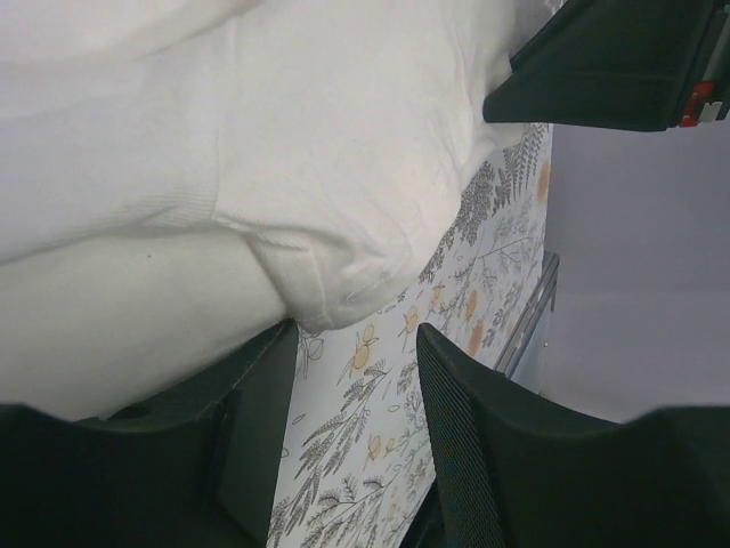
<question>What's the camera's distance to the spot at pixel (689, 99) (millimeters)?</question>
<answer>192 millimeters</answer>
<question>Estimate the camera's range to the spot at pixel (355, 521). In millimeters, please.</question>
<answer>232 millimeters</answer>
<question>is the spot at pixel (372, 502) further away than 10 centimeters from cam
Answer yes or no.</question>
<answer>Yes</answer>
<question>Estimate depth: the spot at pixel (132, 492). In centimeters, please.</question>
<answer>5.2 centimeters</answer>
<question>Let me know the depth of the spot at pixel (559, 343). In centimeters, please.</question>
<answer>61.2 centimeters</answer>
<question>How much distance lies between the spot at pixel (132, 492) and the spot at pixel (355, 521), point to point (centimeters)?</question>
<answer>20.8 centimeters</answer>
